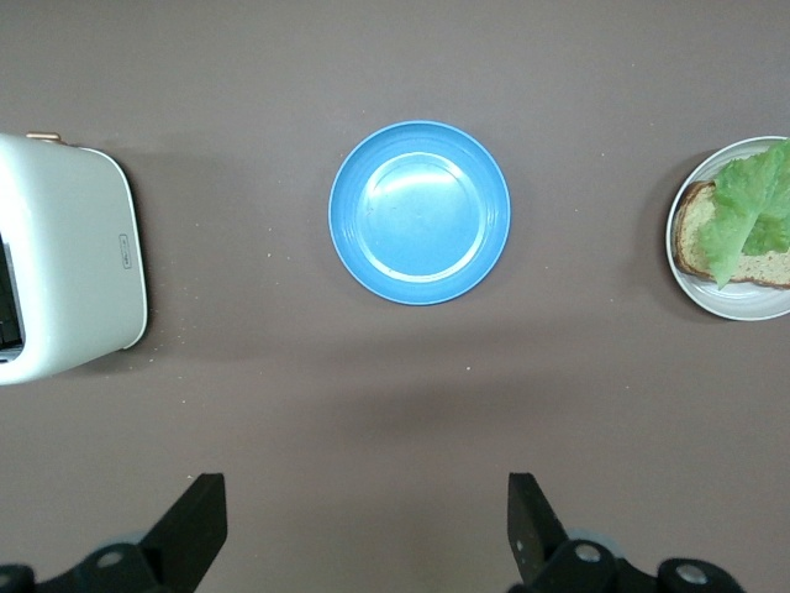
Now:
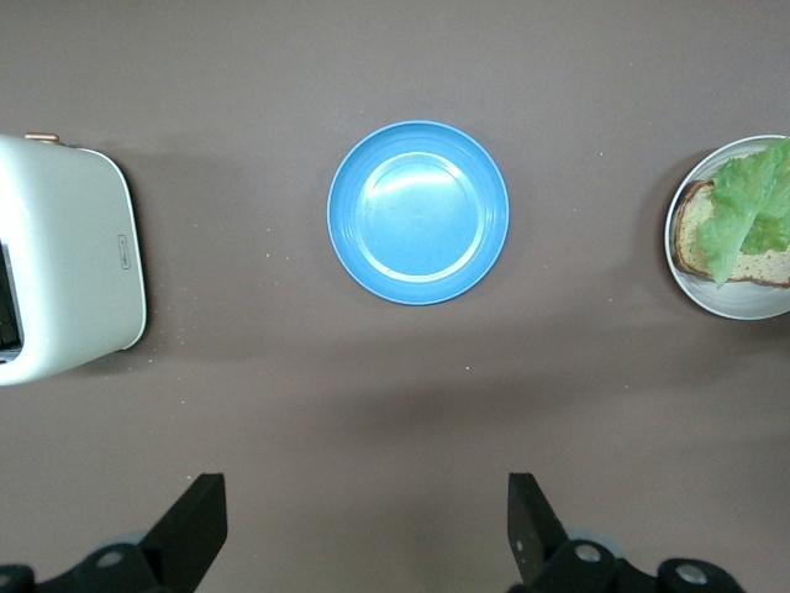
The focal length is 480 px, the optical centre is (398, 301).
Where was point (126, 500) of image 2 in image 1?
[127, 500]
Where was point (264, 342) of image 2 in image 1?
[265, 342]
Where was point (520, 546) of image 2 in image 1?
on the gripper
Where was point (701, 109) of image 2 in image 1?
[703, 110]
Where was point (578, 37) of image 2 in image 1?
[580, 38]
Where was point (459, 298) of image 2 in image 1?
[460, 298]
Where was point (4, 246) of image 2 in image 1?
[5, 245]
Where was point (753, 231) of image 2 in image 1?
[754, 232]
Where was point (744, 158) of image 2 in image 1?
[746, 159]
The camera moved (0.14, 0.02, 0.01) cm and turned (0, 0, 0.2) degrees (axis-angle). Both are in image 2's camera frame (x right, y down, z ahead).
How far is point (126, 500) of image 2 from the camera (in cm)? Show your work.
Match in image 1: (127, 500)
Lens distortion: small
With the camera's turn undone = (127, 500) rotated by (0, 0, -0.2) degrees = (128, 501)
Shift in x = 128 - 126 = 2 px, too small to triangulate
Estimated depth: about 61.7 cm
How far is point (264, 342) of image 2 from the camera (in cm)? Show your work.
Match in image 1: (265, 342)
Lens distortion: small
With the camera's turn undone = (265, 342) rotated by (0, 0, -0.2) degrees = (265, 342)
Shift in x = 265 - 264 = 1 px, too small to triangulate
Estimated depth: about 57.8 cm
